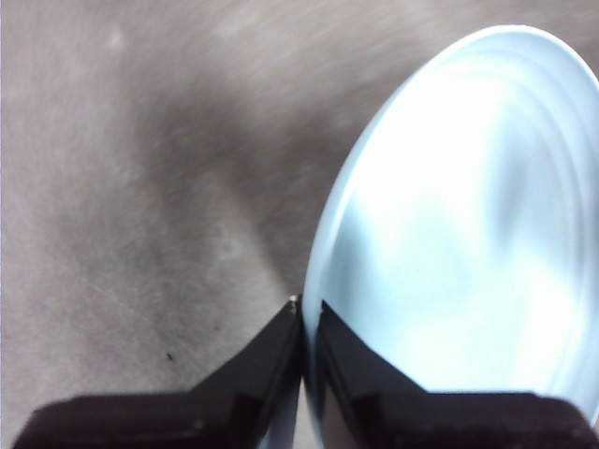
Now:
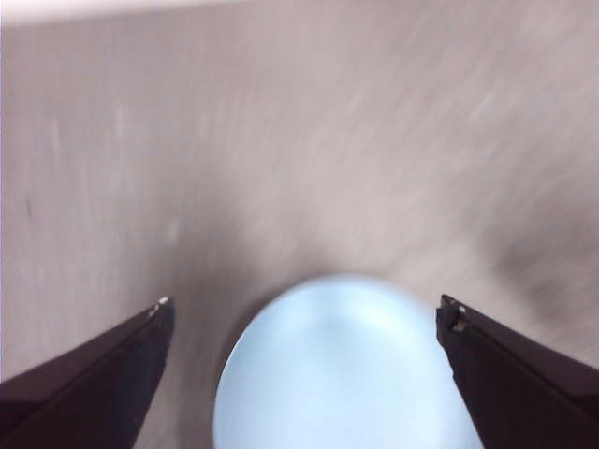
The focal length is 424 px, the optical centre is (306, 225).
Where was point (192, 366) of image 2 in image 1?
[184, 216]
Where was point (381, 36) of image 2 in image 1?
out of view
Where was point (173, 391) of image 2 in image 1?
[165, 250]
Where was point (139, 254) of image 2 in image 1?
[78, 67]
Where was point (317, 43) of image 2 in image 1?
out of view
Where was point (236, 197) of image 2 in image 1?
out of view
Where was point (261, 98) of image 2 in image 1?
out of view
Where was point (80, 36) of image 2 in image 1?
out of view
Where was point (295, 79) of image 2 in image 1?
out of view
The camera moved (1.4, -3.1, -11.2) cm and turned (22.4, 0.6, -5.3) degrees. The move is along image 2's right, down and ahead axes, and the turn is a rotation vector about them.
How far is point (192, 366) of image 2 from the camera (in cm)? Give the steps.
Match in image 1: (184, 216)
Lens distortion: small
Without the rotation = (184, 216) rotated by (-22.4, -0.6, 5.3) degrees = (164, 376)
Disparity in x = 164 - 192 = -28 px
Pixels from centre = 164 - 306 = -142 px
Depth = (focal length * move right - pixels from centre * move ahead) / disparity = (424 * 1.4 - (-142) * (-11.2)) / (-28) = (593.6 - 1590.4) / (-28) = -996.8 / (-28) = 35.6 cm
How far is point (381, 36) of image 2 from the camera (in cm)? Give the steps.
Match in image 1: out of view, so can't triangulate
Estimated depth ~ 63.2 cm
